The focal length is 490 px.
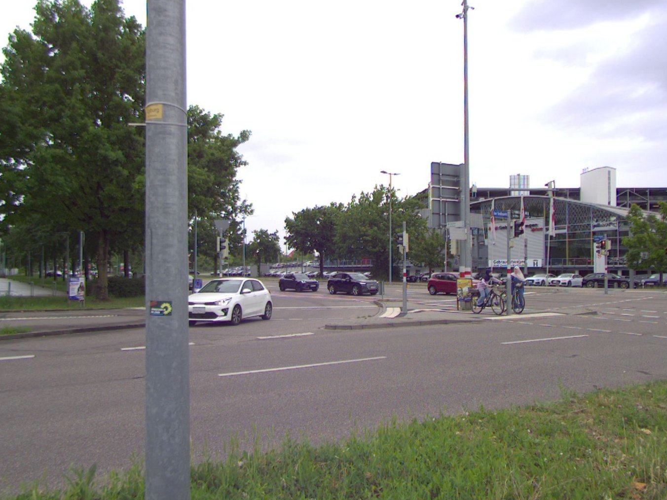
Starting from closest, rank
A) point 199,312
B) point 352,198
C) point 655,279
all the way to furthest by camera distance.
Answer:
1. point 199,312
2. point 655,279
3. point 352,198

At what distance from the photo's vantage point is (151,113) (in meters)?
2.01

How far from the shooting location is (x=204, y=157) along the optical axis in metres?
25.3

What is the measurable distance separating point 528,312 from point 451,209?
7.03 meters

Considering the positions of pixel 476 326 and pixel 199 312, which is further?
pixel 199 312

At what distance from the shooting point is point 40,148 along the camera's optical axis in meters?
19.3

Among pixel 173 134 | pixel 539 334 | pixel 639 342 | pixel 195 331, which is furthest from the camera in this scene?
pixel 195 331

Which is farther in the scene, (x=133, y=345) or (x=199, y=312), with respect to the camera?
(x=199, y=312)

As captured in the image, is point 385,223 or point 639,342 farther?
point 385,223

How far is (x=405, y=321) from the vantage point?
44.4ft

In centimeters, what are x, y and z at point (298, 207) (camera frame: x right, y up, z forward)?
(-520, 596, 7093)

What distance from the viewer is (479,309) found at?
17.8m

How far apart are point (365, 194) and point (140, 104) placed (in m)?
65.5

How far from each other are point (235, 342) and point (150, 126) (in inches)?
320

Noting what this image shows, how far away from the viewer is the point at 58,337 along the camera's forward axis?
10717 millimetres

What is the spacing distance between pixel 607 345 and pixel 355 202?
5416cm

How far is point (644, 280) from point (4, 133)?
4532cm

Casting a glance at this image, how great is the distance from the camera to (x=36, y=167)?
65.8 feet

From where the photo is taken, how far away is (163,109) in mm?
2020

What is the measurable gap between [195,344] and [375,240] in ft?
186

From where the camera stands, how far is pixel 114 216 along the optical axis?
2337 centimetres

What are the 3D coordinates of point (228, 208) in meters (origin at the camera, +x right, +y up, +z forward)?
(-8.21, 3.07, 37.43)

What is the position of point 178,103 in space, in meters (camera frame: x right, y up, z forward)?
(-0.68, 0.61, 2.10)
